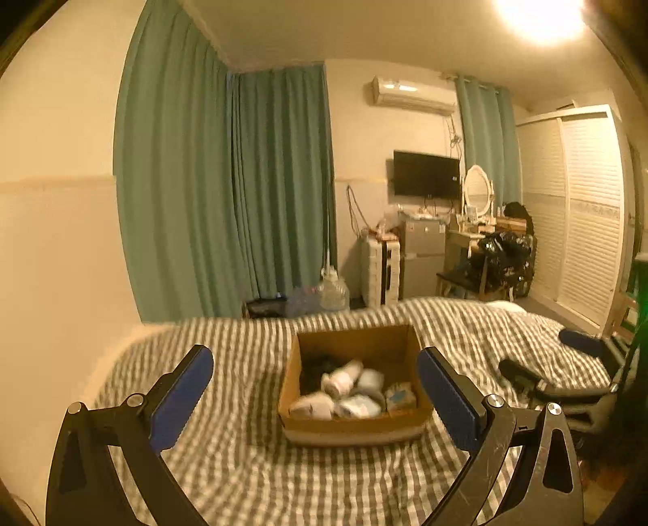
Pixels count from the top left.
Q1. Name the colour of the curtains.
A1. Muted blue-green

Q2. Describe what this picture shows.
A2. A gripper's two jaws reach toward an open box of small items on a checkered bedspread, in a bedroom with curtains, a wall-mounted TV, an air conditioner and a white louvred wardrobe.

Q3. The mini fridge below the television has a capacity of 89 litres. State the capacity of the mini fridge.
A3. The mini fridge has a capacity of 89 litres.

Q4. Checking: how far is the open cardboard box at (389, 344) from my camera right now, in m? Round it. Just the number.
A4. 0.4

